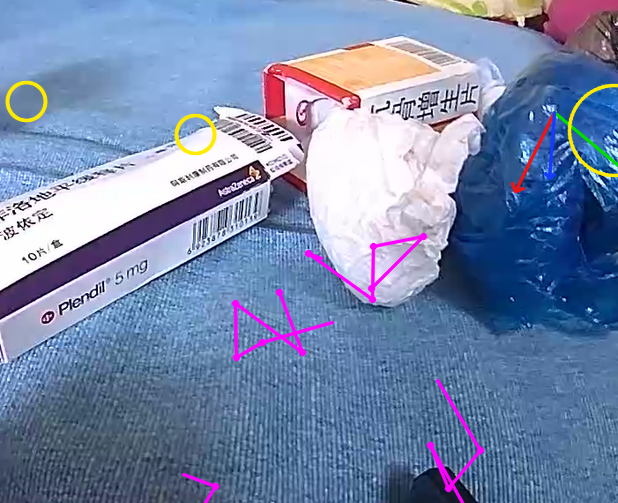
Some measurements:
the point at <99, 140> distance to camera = 21.2 cm
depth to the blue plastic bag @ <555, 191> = 13.7 cm
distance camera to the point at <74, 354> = 12.3 cm
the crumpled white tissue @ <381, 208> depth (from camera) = 13.4 cm
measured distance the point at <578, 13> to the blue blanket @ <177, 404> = 64.7 cm
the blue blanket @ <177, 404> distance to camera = 11.8 cm
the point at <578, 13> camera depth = 54.5 cm
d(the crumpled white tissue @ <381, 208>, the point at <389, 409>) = 4.9 cm
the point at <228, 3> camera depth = 43.2 cm
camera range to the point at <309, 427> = 12.0 cm
